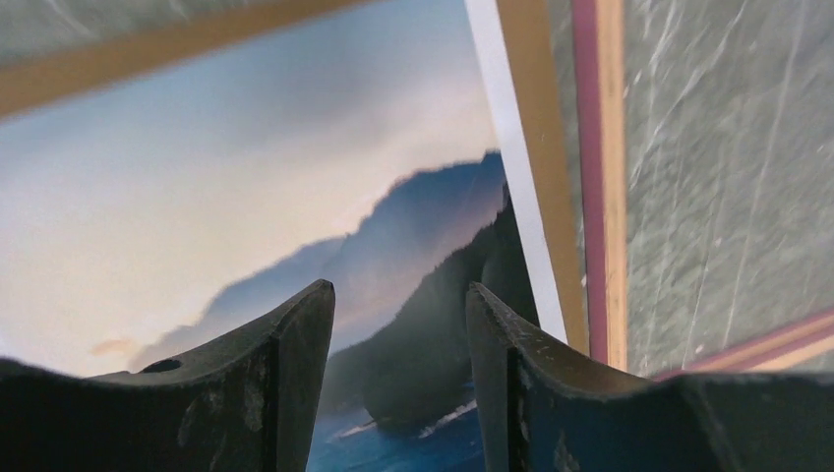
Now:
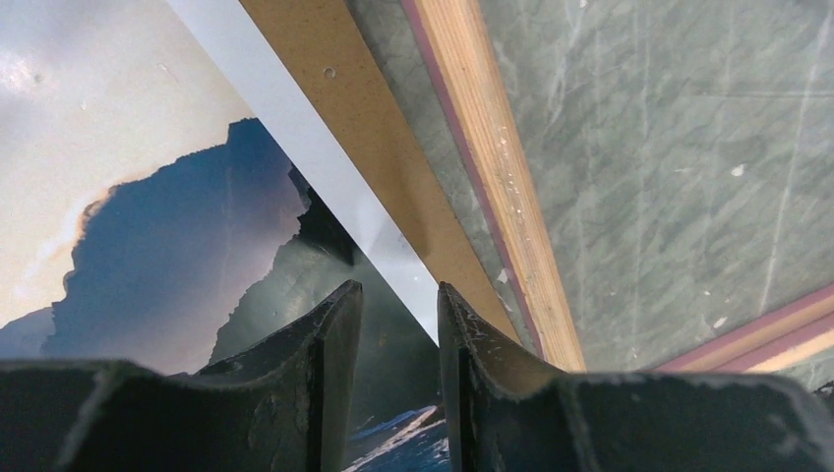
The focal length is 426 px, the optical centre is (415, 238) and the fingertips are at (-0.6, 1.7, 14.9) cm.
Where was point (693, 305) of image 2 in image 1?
[685, 330]
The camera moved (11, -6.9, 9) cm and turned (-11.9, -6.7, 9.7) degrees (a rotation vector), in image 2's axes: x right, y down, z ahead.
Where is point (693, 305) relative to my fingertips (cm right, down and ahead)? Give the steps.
Same point in image 1: (685, 330)
Lens distortion: small
With the camera's turn undone = (685, 330) rotated by (11.9, 6.7, -9.7) degrees = (762, 190)
Parallax in y = 190 - 305 = -115 px
Pixels from centre = 190 - 238 = -48 px
Depth = (focal length · move down - pixels from centre · move ahead) / parallax = (426 · (-6.9) - (-48) · 9) / (-115) = (-2939.4 - (-432)) / (-115) = -2507.4 / (-115) = 21.8 cm
Right of the camera ≈ 14.4 cm
Down from the camera ≈ 3.4 cm
Offset = (right, down, depth) - fingertips = (14.4, 3.4, 21.8) - (-0.6, 1.7, 14.9) = (15.0, 1.7, 6.9) cm
Between the fingers? no
